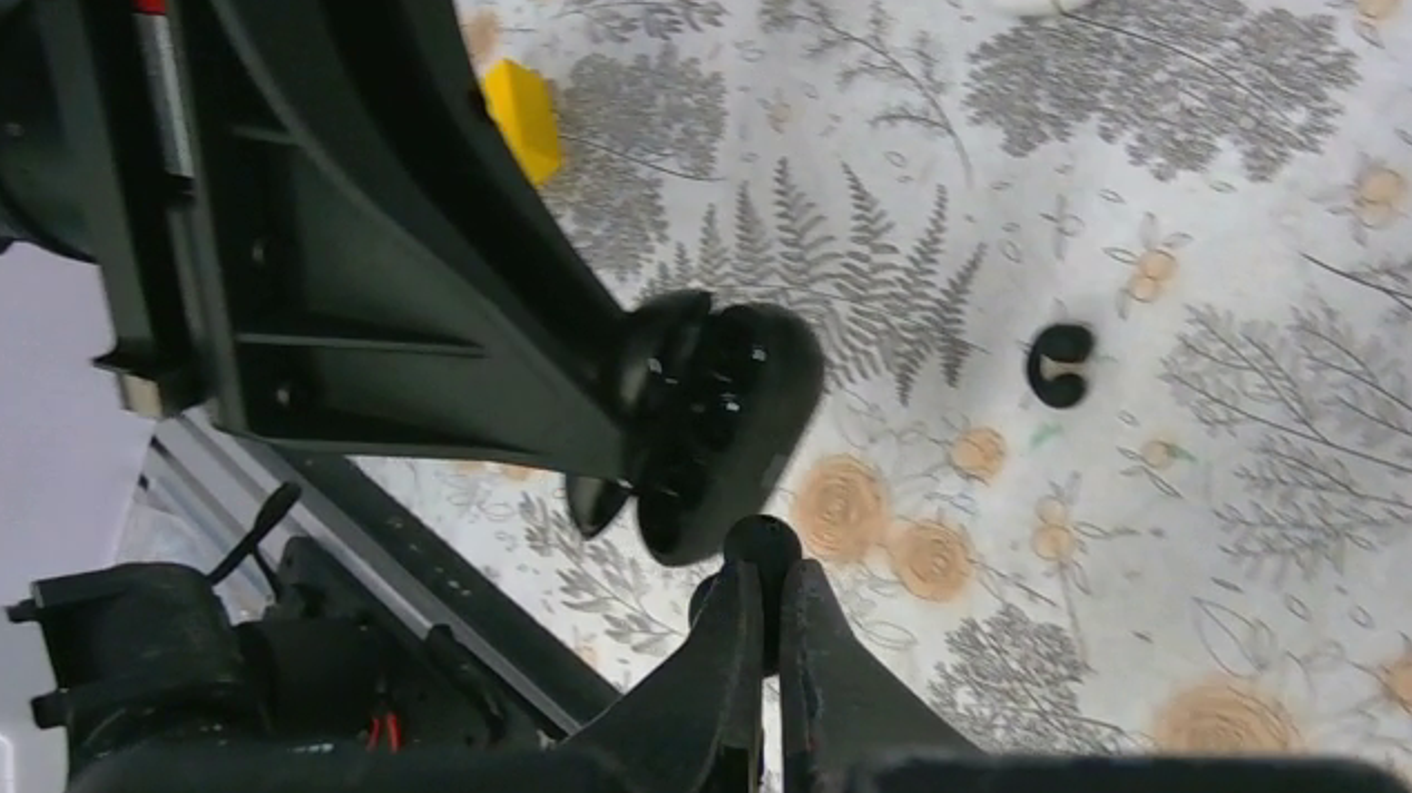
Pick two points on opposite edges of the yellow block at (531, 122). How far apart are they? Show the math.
Physical span ≈ 5.5 cm
Edges: (499, 64), (558, 171)
Span in pixels = √((558 - 499)² + (171 - 64)²) = 122 px
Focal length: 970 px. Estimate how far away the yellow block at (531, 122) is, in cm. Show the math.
Depth = focal length × physical span / span in pixels = 970 × 5.5 / 122 = 43.7 cm
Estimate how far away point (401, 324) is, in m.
0.191
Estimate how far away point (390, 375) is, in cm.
19.7
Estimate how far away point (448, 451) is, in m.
0.200
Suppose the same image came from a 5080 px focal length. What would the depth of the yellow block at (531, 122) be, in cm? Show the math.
Depth = focal length × physical span / span in pixels = 5080 × 5.5 / 122 = 229.0 cm
